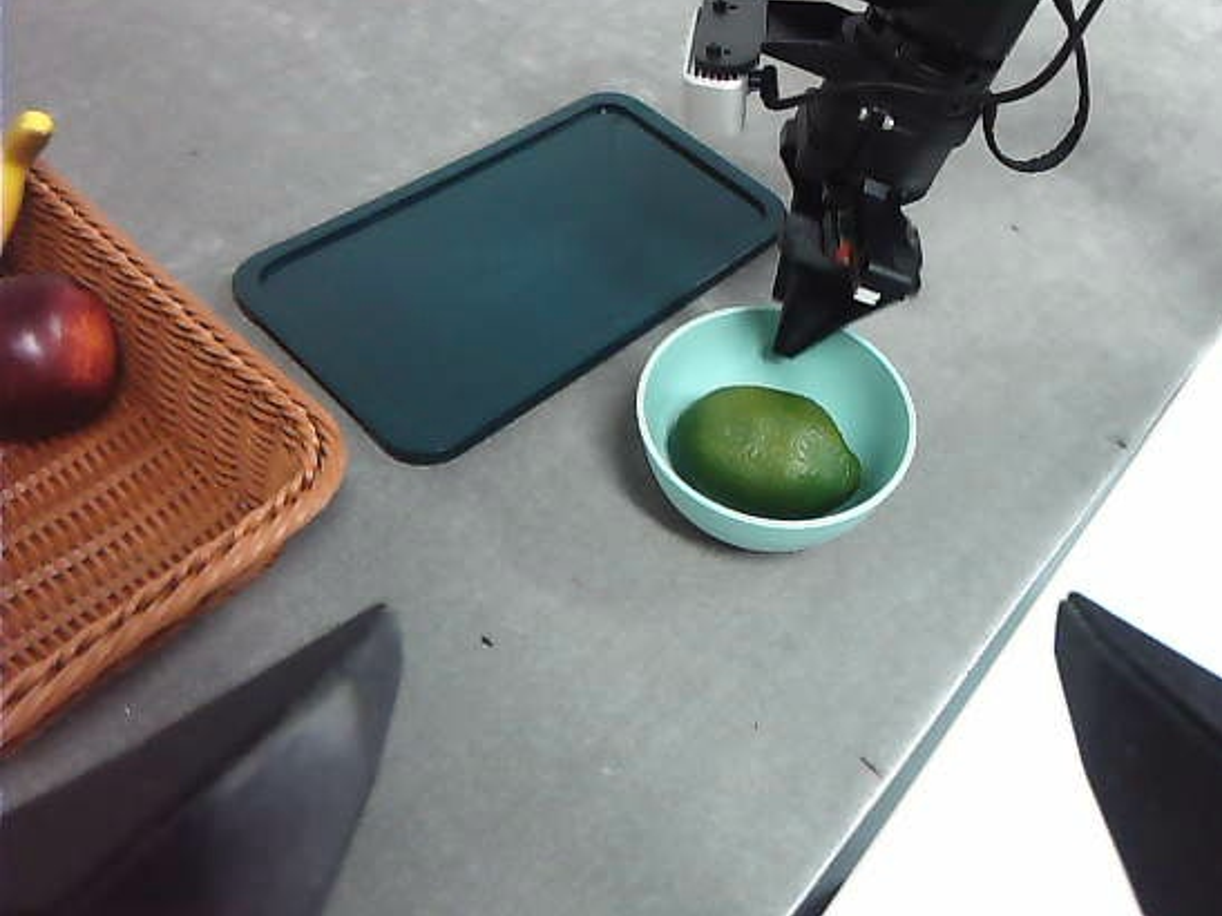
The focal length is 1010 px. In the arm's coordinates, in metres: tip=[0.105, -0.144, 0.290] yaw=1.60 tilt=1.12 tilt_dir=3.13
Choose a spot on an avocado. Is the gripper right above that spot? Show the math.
Avocado: pixel (765, 452)
Spot straight below the gripper: below the image
Offset right in the image ≈ 0.032 m
Offset up in the image ≈ 0.213 m
Image right, in the arm's axes = (cos(yaw), sin(yaw)) = (cos(1.60), sin(1.60)) = (-0.029, 1.000)
Image up, in the arm's axes = (-sin(yaw), cos(yaw)) = (-1.000, -0.029)
Move = offset right * image right + offset up * image up = 0.032 * (-0.029, 1.000) + 0.213 * (-1.000, -0.029) = (-0.214, 0.026) m
New position = tip + move = (0.105, -0.144) + (-0.214, 0.026) = (-0.109, -0.118) m
Distance to move = sqrt((-0.214)^2 + 0.026^2) = 0.216 m
Lined up (within 0.02 m)? 0.216 >= 0.02, so no
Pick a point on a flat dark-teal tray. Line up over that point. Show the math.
Flat dark-teal tray: pixel (450, 293)
Spot straight below the gripper: below the image
Offset right in the image ≈ -0.125 m
Offset up in the image ≈ 0.332 m
Image right, in the arm's axes = (cos(yaw), sin(yaw)) = (cos(1.60), sin(1.60)) = (-0.029, 1.000)
Image up, in the arm's axes = (-sin(yaw), cos(yaw)) = (-1.000, -0.029)
Move = offset right * image right + offset up * image up = -0.125 * (-0.029, 1.000) + 0.332 * (-1.000, -0.029) = (-0.328, -0.135) m
New position = tip + move = (0.105, -0.144) + (-0.328, -0.135) = (-0.223, -0.279) m
Distance to move = sqrt((-0.328)^2 + (-0.135)^2) = 0.355 m
Lined up before the move (within 0.02 m)? 0.355 >= 0.02, so no
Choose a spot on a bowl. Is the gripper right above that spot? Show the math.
Bowl: pixel (876, 483)
Spot straight below the gripper: below the image
Offset right in the image ≈ 0.081 m
Offset up in the image ≈ 0.207 m
Image right, in the arm's axes = (cos(yaw), sin(yaw)) = (cos(1.60), sin(1.60)) = (-0.029, 1.000)
Image up, in the arm's axes = (-sin(yaw), cos(yaw)) = (-1.000, -0.029)
Move = offset right * image right + offset up * image up = 0.081 * (-0.029, 1.000) + 0.207 * (-1.000, -0.029) = (-0.209, 0.075) m
New position = tip + move = (0.105, -0.144) + (-0.209, 0.075) = (-0.104, -0.069) m
Distance to move = sqrt((-0.209)^2 + 0.075^2) = 0.222 m
Lined up (within 0.02 m)? 0.222 >= 0.02, so no
